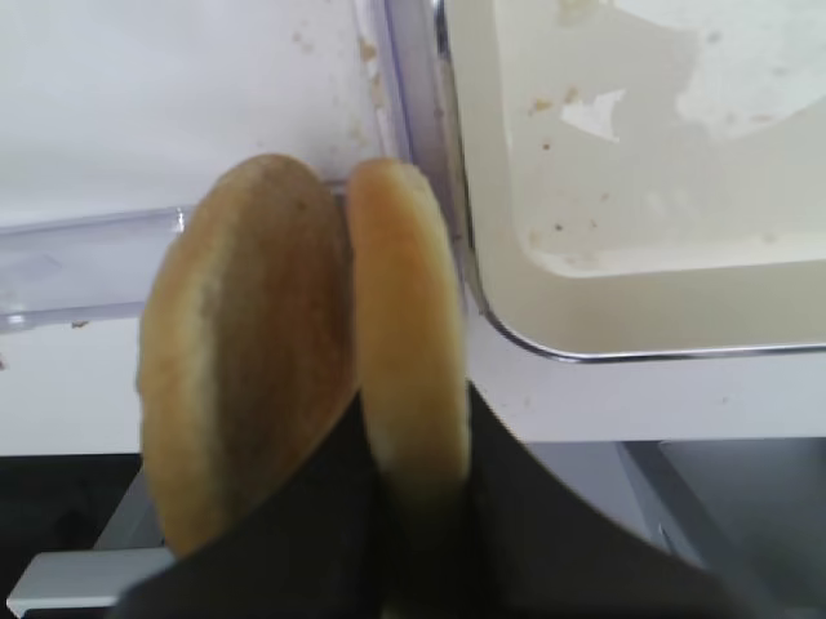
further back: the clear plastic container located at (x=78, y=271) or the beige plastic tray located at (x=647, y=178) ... The clear plastic container
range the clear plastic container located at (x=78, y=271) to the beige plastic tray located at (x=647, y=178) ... 173 mm
